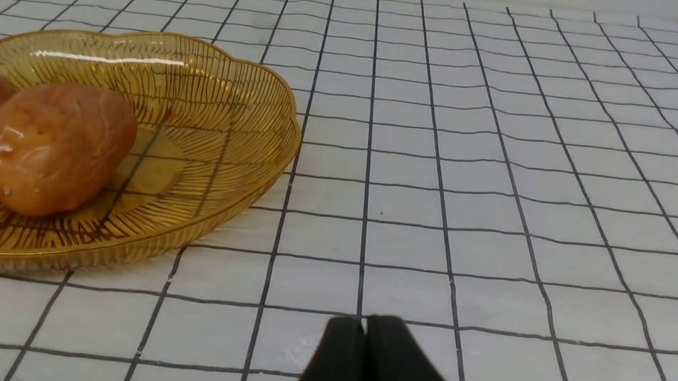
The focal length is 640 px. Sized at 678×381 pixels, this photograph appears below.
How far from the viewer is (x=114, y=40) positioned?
1.506 ft

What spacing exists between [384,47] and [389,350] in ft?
1.705

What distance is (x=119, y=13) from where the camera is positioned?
0.602m

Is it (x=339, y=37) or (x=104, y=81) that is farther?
(x=339, y=37)

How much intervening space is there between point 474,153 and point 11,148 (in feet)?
0.946

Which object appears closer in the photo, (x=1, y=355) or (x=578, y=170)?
(x=1, y=355)

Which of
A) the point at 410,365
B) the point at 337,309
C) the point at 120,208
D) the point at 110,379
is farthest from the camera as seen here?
the point at 120,208

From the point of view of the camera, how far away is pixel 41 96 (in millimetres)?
334

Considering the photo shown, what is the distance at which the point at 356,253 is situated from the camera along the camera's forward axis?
0.353m

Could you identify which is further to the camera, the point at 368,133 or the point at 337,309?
the point at 368,133

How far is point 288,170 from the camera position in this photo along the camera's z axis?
0.415 metres

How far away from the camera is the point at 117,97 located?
364 mm

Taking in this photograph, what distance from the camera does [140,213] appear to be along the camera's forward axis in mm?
364

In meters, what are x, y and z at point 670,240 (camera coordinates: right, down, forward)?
(0.199, 0.030, 0.388)

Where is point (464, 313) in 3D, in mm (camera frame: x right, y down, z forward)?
(63, 62, 322)

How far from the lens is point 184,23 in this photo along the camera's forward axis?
59.9 centimetres

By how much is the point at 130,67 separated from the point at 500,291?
296 millimetres

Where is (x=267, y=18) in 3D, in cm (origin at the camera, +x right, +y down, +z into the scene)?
(-7.0, -16.7, 62.8)

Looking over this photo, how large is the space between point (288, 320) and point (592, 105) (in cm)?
34.9

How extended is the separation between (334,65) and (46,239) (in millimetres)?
293

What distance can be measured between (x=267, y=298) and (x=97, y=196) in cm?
12.6

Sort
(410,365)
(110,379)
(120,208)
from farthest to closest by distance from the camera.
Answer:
(120,208)
(110,379)
(410,365)

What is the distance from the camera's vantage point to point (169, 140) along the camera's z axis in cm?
43.1
